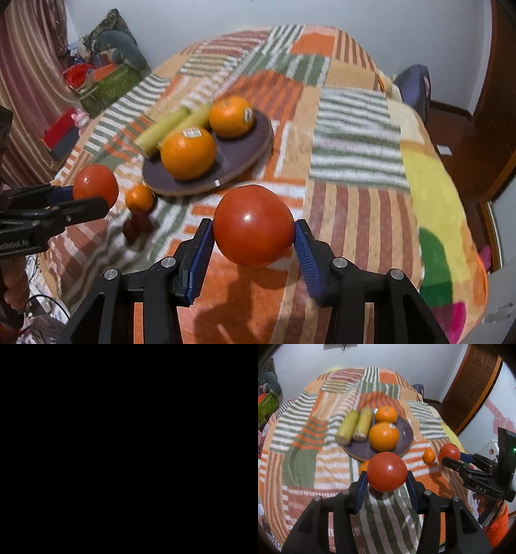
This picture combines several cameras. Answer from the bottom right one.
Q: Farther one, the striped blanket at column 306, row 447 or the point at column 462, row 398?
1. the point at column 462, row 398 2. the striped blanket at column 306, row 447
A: 1. the point at column 462, row 398
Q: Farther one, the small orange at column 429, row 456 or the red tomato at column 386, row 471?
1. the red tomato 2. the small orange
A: 2. the small orange
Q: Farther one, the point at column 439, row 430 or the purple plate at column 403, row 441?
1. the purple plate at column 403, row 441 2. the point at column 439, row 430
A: 2. the point at column 439, row 430
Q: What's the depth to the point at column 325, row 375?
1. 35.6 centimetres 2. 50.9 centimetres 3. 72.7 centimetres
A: 1. 35.6 centimetres
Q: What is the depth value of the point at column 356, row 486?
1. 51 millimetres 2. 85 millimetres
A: 2. 85 millimetres
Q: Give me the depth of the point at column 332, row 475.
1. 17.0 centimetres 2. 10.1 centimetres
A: 1. 17.0 centimetres
